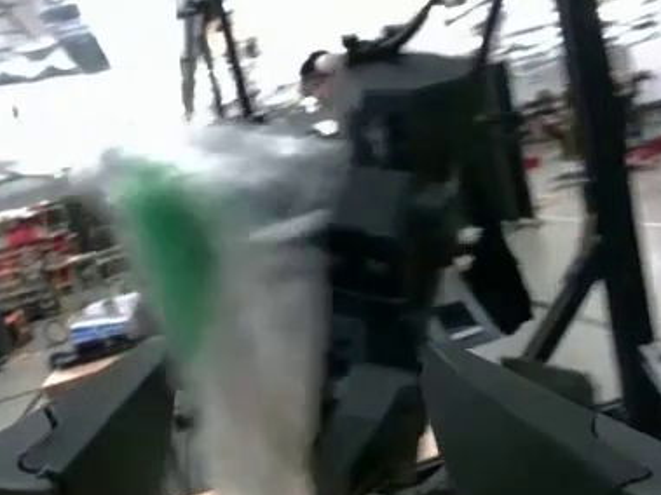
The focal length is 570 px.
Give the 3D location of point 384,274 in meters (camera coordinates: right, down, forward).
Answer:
(0.021, 0.011, 0.231)

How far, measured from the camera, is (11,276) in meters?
4.98

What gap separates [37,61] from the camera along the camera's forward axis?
14.449 feet

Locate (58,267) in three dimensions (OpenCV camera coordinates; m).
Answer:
(-2.609, 0.186, 5.118)

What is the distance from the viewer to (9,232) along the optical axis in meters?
4.96

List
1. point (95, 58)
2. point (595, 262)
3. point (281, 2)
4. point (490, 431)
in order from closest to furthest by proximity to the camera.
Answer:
1. point (490, 431)
2. point (595, 262)
3. point (281, 2)
4. point (95, 58)

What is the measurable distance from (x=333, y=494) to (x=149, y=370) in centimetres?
15.3

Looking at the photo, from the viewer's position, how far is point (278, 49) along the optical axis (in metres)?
4.15

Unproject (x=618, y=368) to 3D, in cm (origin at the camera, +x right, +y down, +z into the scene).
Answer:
(30.9, 13.3, 65.0)

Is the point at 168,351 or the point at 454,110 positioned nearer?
the point at 168,351

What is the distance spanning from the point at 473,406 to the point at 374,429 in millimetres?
143

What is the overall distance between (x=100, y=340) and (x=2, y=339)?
3918 mm

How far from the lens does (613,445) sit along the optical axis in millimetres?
71

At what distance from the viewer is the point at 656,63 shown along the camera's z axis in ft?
15.54

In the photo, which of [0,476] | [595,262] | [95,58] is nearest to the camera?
[0,476]

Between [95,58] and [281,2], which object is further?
[95,58]

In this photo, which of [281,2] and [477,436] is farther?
[281,2]

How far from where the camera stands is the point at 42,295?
5.08 metres

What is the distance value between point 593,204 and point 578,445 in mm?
596

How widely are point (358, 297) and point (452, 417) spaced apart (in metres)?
0.15

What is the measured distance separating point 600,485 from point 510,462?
0.056ft

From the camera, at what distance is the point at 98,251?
5208 mm

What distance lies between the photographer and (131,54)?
466.7cm
